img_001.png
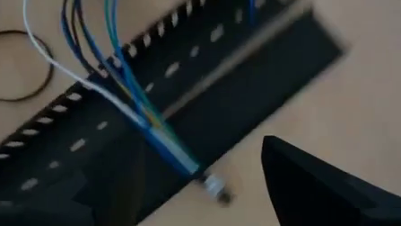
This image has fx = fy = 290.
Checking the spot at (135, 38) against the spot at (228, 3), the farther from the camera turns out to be the spot at (228, 3).
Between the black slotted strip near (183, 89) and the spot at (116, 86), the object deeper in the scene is the black slotted strip near (183, 89).
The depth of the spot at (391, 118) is 10.3 inches.
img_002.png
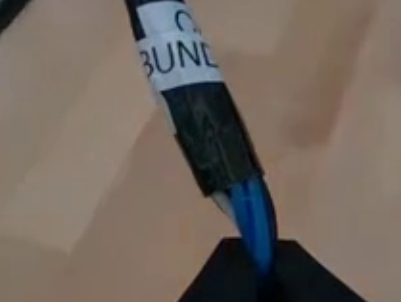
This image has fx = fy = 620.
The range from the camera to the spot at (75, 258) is 10.0 inches.
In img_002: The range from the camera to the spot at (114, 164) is 11.3 inches.
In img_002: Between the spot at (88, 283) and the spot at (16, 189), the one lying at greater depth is the spot at (16, 189).
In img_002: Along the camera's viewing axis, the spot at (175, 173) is 10.9 inches out.
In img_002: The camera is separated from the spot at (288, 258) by 3.7 inches.
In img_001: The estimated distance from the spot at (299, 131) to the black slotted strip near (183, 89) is 4.1 inches.
